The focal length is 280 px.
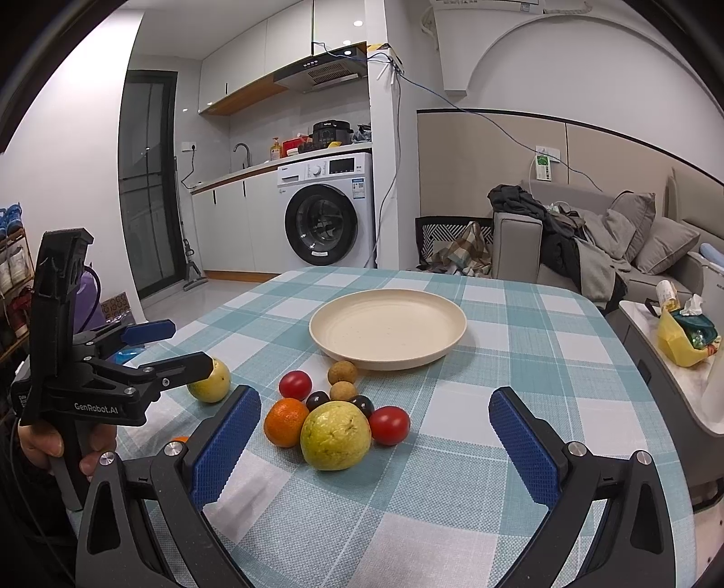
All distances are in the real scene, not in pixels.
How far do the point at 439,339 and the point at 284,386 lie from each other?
20.1 cm

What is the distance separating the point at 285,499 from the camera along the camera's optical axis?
0.158 meters

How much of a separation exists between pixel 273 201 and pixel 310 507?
1926mm

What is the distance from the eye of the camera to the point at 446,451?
0.639ft

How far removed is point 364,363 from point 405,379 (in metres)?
0.047

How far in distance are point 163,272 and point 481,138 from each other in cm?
288.5

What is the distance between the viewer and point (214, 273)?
2.338 meters

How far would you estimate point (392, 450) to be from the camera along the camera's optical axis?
0.657 feet

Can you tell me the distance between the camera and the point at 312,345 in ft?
1.188

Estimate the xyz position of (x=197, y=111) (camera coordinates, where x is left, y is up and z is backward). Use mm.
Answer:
(1768, 2001, -1770)

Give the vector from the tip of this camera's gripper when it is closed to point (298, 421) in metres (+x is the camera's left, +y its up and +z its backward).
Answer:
(0.057, -0.044, -0.060)

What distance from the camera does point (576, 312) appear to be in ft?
1.308

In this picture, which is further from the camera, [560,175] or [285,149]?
[285,149]

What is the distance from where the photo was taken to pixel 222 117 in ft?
6.757

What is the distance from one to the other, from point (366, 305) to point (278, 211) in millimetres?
1601

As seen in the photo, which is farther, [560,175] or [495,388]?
[560,175]

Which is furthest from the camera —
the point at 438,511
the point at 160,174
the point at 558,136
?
the point at 160,174

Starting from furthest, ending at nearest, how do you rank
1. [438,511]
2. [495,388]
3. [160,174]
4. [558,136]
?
[160,174] → [558,136] → [495,388] → [438,511]

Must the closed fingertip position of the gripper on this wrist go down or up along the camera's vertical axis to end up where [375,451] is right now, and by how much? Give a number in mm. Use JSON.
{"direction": "down", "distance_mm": 73}

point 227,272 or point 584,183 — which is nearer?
point 584,183

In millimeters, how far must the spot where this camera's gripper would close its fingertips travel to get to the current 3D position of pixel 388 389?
148

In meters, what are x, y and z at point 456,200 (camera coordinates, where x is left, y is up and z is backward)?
(-0.594, 0.812, -1.835)

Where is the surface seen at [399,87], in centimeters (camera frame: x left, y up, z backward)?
(-14.6, 134.4, -124.8)

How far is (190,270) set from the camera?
89.41 inches

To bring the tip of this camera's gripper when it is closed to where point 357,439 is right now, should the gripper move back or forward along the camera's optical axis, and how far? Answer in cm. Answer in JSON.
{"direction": "forward", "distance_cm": 4.1}

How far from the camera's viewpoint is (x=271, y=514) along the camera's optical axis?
0.145m

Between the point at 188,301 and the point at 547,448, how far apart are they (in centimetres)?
243.2
